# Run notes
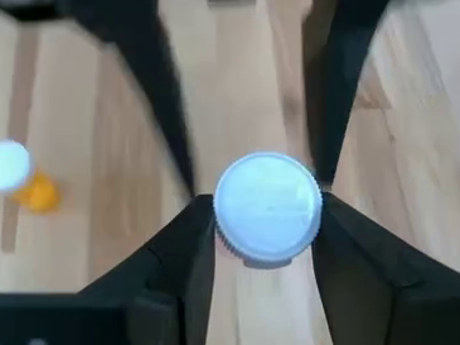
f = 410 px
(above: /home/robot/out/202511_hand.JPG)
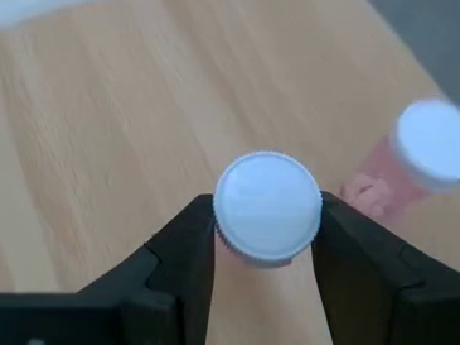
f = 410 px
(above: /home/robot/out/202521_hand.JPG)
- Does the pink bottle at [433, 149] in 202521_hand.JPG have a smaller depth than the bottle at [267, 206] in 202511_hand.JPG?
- No.
